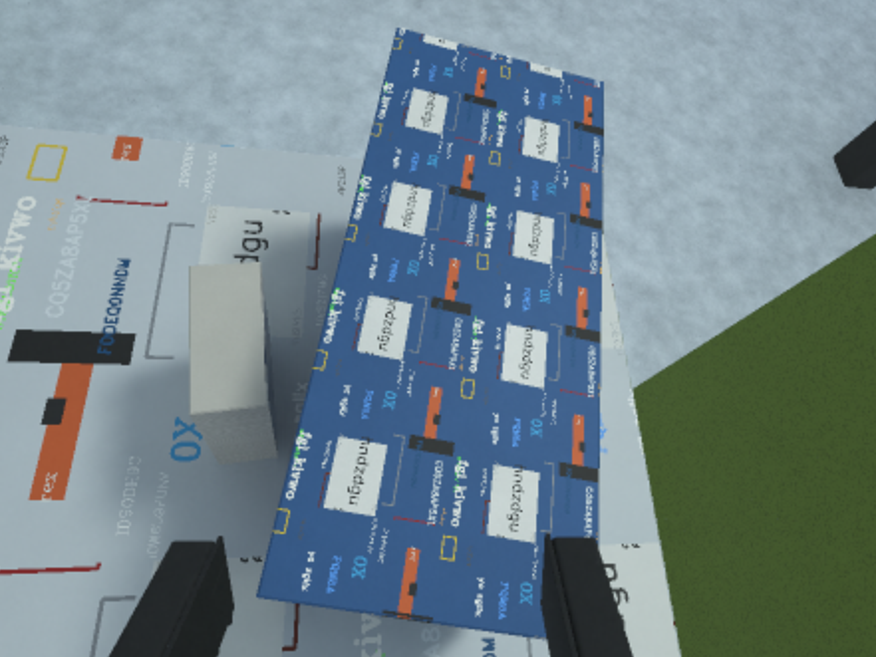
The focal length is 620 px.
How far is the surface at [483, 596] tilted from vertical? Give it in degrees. About 90 degrees
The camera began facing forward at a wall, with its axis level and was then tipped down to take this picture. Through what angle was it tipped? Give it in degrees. About 65 degrees
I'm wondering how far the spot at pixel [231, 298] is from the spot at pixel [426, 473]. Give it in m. About 0.14 metres
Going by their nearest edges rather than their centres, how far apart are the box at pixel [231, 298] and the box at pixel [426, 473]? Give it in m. About 0.02 metres
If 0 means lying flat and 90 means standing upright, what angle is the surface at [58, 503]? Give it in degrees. About 0 degrees
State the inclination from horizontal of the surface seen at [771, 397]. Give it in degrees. About 90 degrees
